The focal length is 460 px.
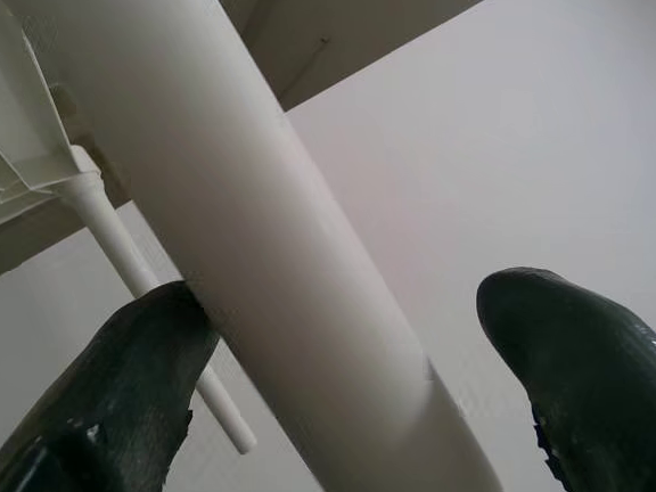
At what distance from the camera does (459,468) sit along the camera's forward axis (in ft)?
0.27

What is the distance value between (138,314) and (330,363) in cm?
3.3

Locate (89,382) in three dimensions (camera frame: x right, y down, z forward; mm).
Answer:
(-32, 18, 61)

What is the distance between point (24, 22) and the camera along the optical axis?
0.232ft

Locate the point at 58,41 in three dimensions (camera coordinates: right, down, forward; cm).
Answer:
(-4.2, -3.2, 7.0)

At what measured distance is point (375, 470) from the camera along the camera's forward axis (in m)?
0.08

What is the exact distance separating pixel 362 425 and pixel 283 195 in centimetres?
4.2

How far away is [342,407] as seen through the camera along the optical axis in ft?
0.26

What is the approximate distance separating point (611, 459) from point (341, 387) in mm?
40

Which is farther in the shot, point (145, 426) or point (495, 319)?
point (495, 319)

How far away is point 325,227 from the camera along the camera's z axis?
0.264 ft

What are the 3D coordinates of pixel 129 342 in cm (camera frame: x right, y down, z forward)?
(-3.0, 1.4, 6.8)

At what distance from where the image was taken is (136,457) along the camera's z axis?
6.2 centimetres

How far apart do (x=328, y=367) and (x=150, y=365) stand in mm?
29

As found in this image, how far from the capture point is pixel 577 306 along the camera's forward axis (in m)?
0.07

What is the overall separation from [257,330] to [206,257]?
15mm

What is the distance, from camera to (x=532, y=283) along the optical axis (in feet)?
0.28

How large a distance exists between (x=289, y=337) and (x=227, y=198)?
0.083ft

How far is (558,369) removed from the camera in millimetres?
76
